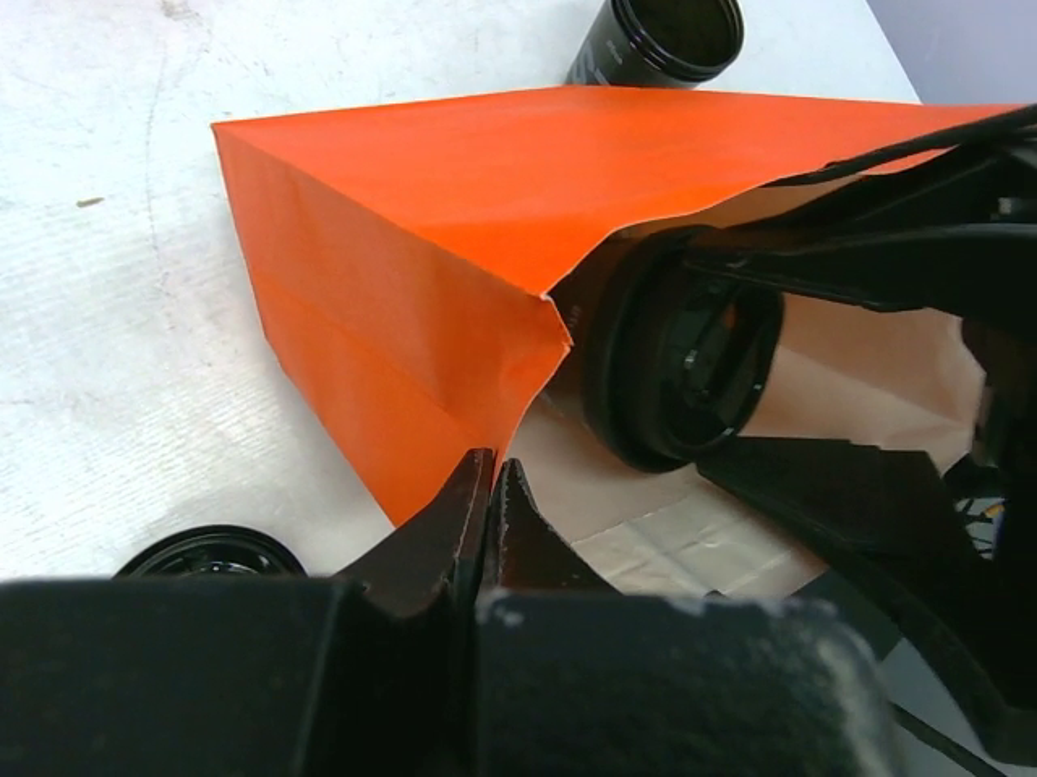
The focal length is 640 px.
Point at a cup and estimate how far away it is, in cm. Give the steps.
Position in the image: (678, 44)
Endpoints: (584, 43), (741, 43)
Apparent size = 741 - 584 = 157 px
Actual size ≈ 9.7 cm
Distance = focal length * actual size / apparent size = 640 * 9.7 / 157 = 39.5 cm
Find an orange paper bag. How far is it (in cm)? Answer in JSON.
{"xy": [409, 233], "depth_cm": 13.1}
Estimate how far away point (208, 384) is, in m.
0.332
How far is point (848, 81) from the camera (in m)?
0.592
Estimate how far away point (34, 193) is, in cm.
31.8
